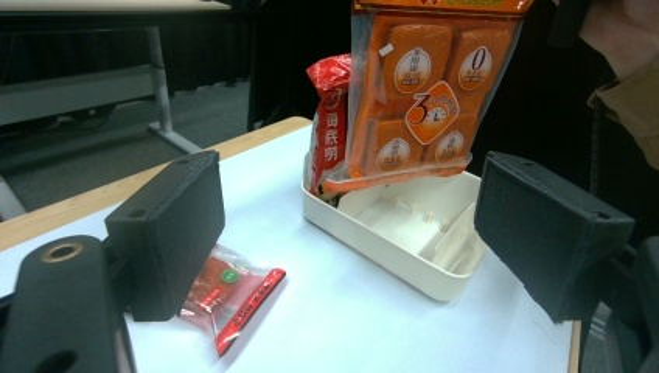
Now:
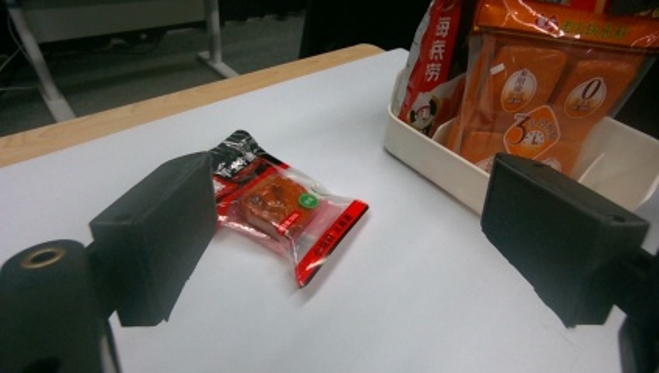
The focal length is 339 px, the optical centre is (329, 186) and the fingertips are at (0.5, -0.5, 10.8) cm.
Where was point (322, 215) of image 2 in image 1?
[244, 286]
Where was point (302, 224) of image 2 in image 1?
[222, 298]
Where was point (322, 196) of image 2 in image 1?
[244, 269]
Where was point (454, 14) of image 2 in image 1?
[340, 109]
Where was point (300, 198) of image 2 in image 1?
[222, 274]
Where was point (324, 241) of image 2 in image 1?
[243, 311]
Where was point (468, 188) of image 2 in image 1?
[376, 249]
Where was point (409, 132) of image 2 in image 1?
[319, 204]
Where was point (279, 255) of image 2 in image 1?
[204, 329]
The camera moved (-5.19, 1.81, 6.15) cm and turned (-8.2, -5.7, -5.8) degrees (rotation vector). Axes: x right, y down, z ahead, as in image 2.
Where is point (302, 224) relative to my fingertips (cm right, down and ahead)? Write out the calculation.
Same point in image 1: (222, 298)
Lens distortion: small
Corrected for the turn = (222, 298) rotated by (8.2, 5.7, 5.8) degrees = (253, 235)
Parallax in x = 253 - 302 = -49 px
Pixels from centre = 253 - 329 = -76 px
Depth = (focal length × move right - pixels from centre × move ahead) / parallax = (339 × (-5.19) - (-76) × 6.15) / (-49) = (-1759.41 - (-467.4)) / (-49) = -1292.01 / (-49) = 26.4 cm
Right of the camera = (x - centre x) × depth / focal length = (302 - 329) × 26.4 / 339 = -2.1 cm
Down from the camera = (y - centre y) × depth / focal length = (224 - 186) × 26.4 / 339 = 3.0 cm
From the fingertips = (right, down, depth) - fingertips = (-2.1, 3.0, 26.4) - (0.5, -0.5, 10.8) = (-2.6, 3.5, 15.6) cm
Between the fingers? no
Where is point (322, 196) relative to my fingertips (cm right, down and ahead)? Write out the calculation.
Same point in image 1: (244, 269)
Lens distortion: small
Corrected for the turn = (244, 269) rotated by (8.2, 5.7, 5.8) degrees = (275, 211)
Parallax in x = 275 - 322 = -47 px
Pixels from centre = 275 - 329 = -54 px
Depth = (focal length × move right - pixels from centre × move ahead) / parallax = (339 × (-5.19) - (-54) × 6.15) / (-47) = (-1759.41 - (-332.1)) / (-47) = -1427.31 / (-47) = 30.4 cm
Right of the camera = (x - centre x) × depth / focal length = (322 - 329) × 30.4 / 339 = -0.6 cm
Down from the camera = (y - centre y) × depth / focal length = (196 - 186) × 30.4 / 339 = 0.9 cm
From the fingertips = (right, down, depth) - fingertips = (-0.6, 0.9, 30.4) - (0.5, -0.5, 10.8) = (-1.1, 1.4, 19.6) cm
Between the fingers? no
